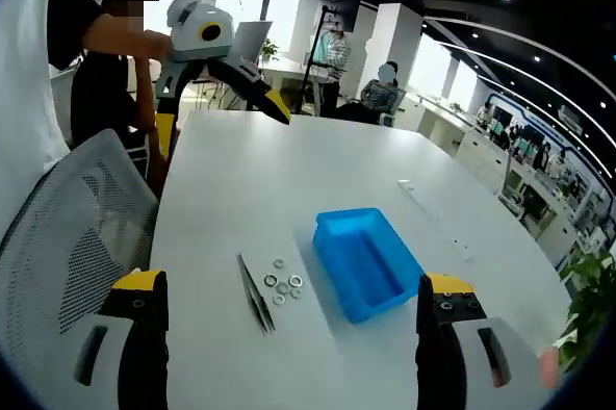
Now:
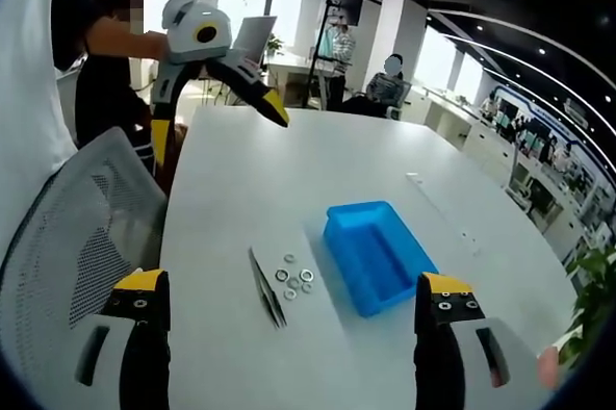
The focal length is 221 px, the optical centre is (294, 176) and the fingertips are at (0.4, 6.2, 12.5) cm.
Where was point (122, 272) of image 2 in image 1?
[112, 273]
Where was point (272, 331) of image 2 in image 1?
[260, 336]
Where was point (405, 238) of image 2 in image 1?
[396, 246]
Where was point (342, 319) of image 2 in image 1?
[331, 325]
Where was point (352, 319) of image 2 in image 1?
[341, 325]
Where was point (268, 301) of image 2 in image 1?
[257, 306]
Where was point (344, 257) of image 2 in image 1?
[334, 264]
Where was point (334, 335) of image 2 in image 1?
[323, 340]
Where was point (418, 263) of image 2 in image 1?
[409, 270]
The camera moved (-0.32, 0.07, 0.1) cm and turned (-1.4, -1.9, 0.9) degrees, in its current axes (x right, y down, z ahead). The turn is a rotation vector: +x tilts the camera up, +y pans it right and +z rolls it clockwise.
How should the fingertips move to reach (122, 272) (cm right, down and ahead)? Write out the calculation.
Same point in image 1: (112, 273)
Lens distortion: too large to triangulate
Depth: about 19.4 cm
Right of the camera: about -21.7 cm
Down from the camera: about 12.0 cm
Offset = (right, down, depth) - fingertips = (-21.7, 12.0, 19.4) - (0.4, 6.2, 12.5) = (-22.1, 5.8, 6.9) cm
Would closing now pinch that exact spot? no
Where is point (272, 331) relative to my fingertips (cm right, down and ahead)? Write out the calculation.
Same point in image 1: (260, 336)
Lens distortion: too large to triangulate
Depth: about 20.7 cm
Right of the camera: about -2.6 cm
Down from the camera: about 17.8 cm
Offset = (right, down, depth) - fingertips = (-2.6, 17.8, 20.7) - (0.4, 6.2, 12.5) = (-3.0, 11.6, 8.2) cm
Would closing now pinch that exact spot? no
